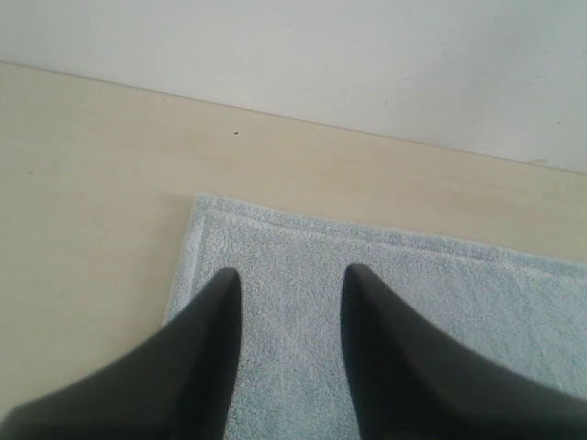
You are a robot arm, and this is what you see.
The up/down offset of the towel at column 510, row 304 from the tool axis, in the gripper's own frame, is 7 in down.
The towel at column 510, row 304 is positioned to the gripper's right.
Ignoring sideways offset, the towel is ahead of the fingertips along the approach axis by 11 in.
